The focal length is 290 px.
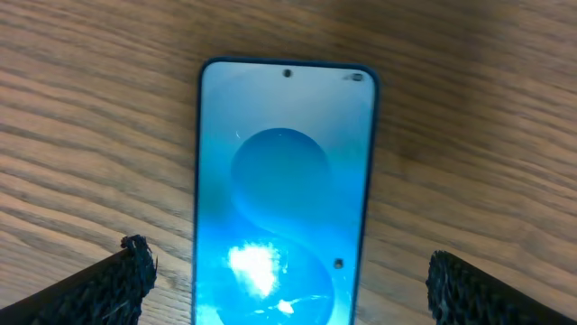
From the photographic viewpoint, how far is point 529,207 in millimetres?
131

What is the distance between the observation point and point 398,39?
12.5 cm

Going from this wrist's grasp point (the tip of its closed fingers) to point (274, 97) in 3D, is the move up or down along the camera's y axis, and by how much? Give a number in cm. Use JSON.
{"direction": "up", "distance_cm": 6.0}

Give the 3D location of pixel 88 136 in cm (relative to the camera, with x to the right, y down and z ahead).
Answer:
(-9.5, -1.2, 13.7)

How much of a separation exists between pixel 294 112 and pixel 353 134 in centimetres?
2.6

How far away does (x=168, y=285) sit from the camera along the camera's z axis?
0.144 m

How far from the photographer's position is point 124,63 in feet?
0.434

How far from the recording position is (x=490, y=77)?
4.93 inches

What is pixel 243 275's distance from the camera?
0.428 feet

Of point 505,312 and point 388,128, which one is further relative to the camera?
point 388,128

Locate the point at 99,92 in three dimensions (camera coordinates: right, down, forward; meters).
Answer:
(-0.088, -0.033, 0.134)

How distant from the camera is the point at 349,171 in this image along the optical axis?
12.2 centimetres

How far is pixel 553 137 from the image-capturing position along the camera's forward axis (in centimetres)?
12.7

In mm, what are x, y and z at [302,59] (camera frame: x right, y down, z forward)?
(5, -45, 127)

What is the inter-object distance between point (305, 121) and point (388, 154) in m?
0.041

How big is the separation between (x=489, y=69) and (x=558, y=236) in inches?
3.25

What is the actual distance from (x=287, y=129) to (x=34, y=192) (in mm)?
128

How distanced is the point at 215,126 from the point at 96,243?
0.086 metres

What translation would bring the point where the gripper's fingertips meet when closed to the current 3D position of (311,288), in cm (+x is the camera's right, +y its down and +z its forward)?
(1.0, 2.2, 3.4)

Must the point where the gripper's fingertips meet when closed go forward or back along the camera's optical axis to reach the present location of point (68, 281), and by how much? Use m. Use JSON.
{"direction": "back", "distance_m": 0.026}

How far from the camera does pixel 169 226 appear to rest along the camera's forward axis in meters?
0.140

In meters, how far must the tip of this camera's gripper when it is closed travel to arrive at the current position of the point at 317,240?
0.034

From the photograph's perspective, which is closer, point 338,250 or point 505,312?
point 505,312
